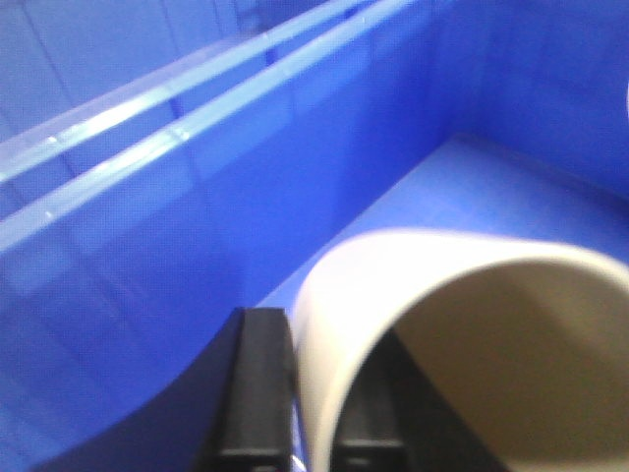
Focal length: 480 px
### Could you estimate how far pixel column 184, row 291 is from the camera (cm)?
28.1

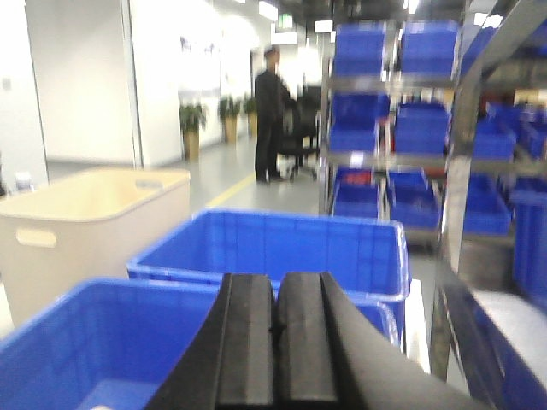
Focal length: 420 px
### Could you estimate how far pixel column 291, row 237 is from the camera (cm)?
89.4

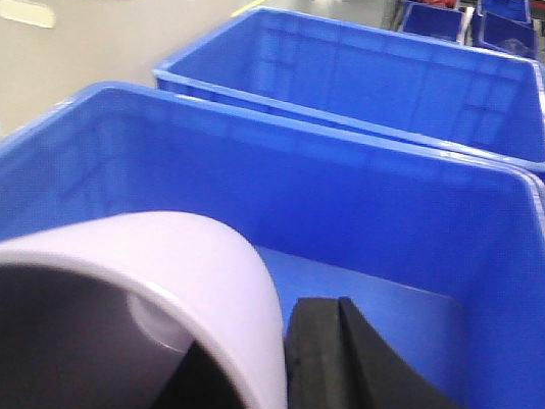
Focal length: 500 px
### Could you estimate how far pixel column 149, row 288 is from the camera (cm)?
8.1

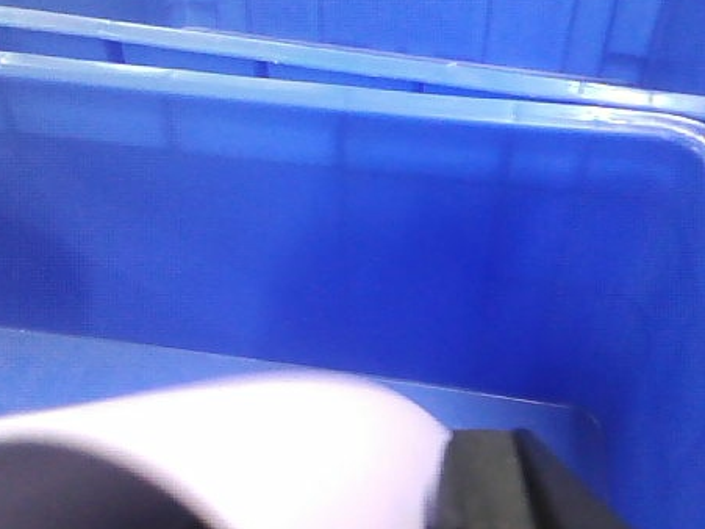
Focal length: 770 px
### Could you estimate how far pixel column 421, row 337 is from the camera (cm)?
36.4

